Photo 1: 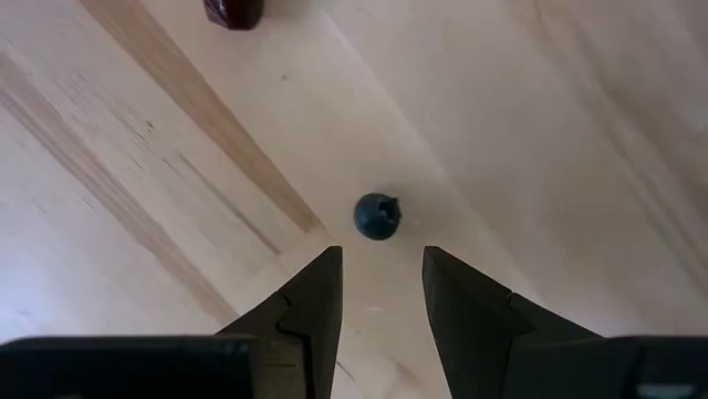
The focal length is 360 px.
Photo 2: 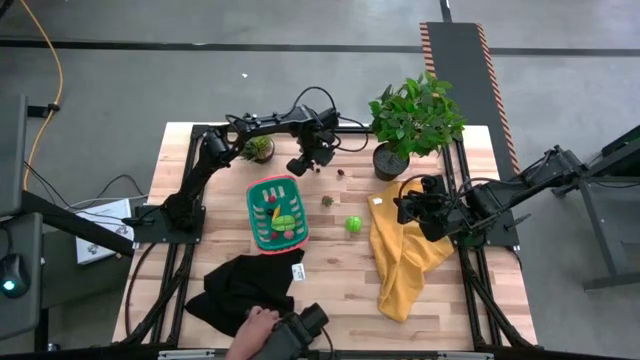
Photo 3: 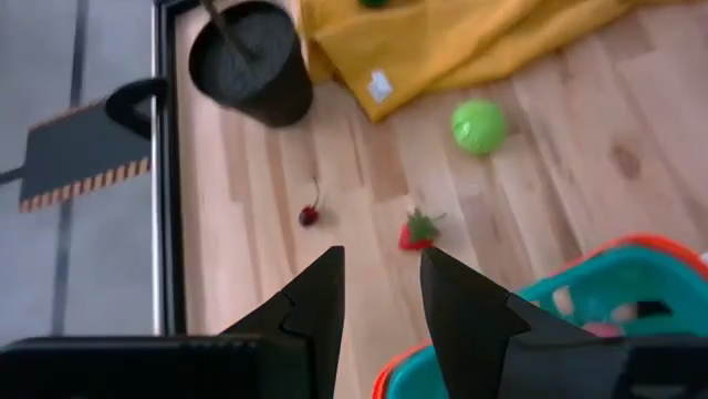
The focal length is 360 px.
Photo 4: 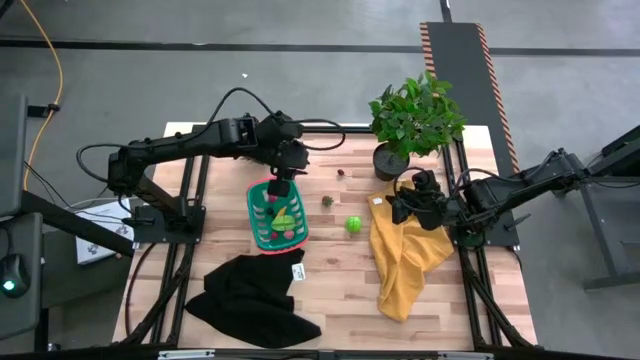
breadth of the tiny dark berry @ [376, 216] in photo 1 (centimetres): 1.6
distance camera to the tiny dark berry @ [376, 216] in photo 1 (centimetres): 11.5
